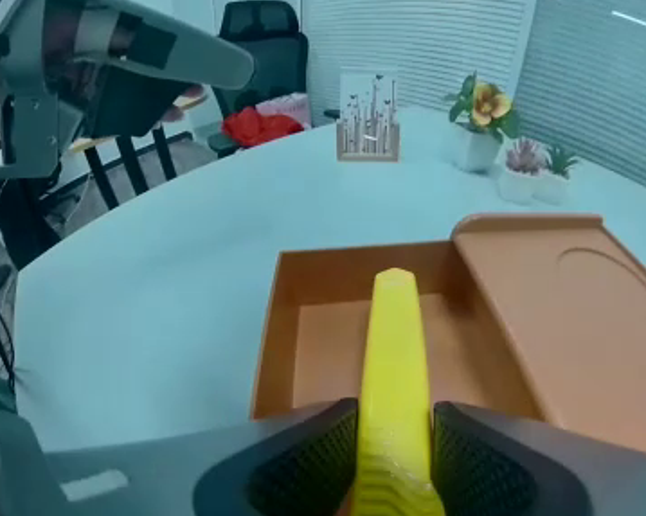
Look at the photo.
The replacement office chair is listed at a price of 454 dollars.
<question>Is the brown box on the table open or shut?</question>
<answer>Open</answer>
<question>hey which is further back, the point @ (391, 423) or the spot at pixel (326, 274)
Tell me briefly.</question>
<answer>The spot at pixel (326, 274) is deeper.</answer>
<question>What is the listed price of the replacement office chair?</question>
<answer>454 dollars</answer>
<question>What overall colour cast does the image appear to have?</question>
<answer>A cool blue-green tint</answer>
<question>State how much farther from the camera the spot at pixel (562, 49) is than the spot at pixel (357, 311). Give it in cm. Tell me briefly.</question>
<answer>Depth difference is 27.6 centimetres.</answer>
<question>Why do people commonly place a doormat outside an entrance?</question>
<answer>A doormat allows people to wipe dirt and moisture from their shoes before entering.</answer>
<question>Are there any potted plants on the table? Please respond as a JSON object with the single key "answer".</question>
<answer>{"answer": "yes"}</answer>
